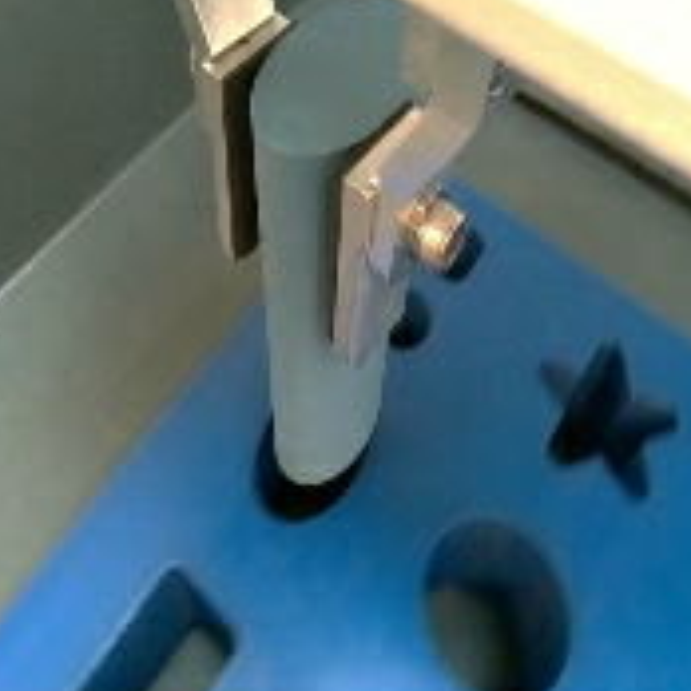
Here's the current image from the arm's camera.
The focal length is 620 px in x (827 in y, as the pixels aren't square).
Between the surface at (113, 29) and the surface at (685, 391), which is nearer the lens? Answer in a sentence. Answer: I'd say the surface at (685, 391).
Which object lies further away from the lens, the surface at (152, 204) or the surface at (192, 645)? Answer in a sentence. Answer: The surface at (152, 204) is more distant.
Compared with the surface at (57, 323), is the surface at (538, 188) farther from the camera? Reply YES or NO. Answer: YES
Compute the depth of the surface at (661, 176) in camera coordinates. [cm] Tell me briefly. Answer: Around 33.3 centimetres.
